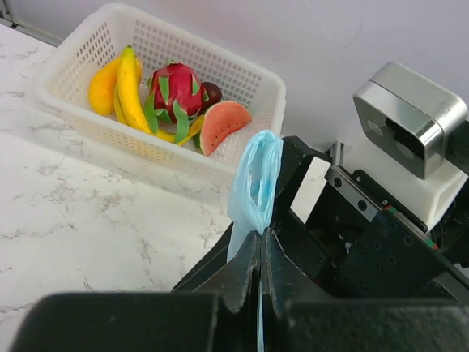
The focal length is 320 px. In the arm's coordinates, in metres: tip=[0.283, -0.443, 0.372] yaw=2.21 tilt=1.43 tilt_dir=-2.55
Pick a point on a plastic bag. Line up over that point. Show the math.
Plastic bag: at (253, 190)
Going straight down, the gripper lands at: (260, 235)
Error right in the image ≈ -0.010 m
Error up in the image ≈ 0.014 m
Image right, in the arm's axes = (cos(yaw), sin(yaw)) = (cos(2.21), sin(2.21)) = (-0.597, 0.803)
Image up, in the arm's axes = (-sin(yaw), cos(yaw)) = (-0.803, -0.597)
Move = error right × image right + error up × image up = -0.010 × (-0.597, 0.803) + 0.014 × (-0.803, -0.597) = (-0.005, -0.016) m
Goal = tip + move = (0.283, -0.443) + (-0.005, -0.016) = (0.278, -0.459) m
Distance to move = √((-0.005)² + (-0.016)²) = 0.017 m
Already lined up (within 0.02 m)? 0.017 < 0.02, so yes
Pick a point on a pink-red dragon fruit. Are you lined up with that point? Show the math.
Pink-red dragon fruit: at (176, 91)
Going straight down, the gripper lands at: (260, 235)
Error right in the image ≈ -0.061 m
Error up in the image ≈ 0.353 m
Image right, in the arm's axes = (cos(yaw), sin(yaw)) = (cos(2.21), sin(2.21)) = (-0.597, 0.803)
Image up, in the arm's axes = (-sin(yaw), cos(yaw)) = (-0.803, -0.597)
Move = error right × image right + error up × image up = -0.061 × (-0.597, 0.803) + 0.353 × (-0.803, -0.597) = (-0.247, -0.260) m
Goal = tip + move = (0.283, -0.443) + (-0.247, -0.260) = (0.036, -0.703) m
Distance to move = √((-0.247)² + (-0.260)²) = 0.359 m
Lined up (within 0.02 m)? 0.359 ≥ 0.02, so no
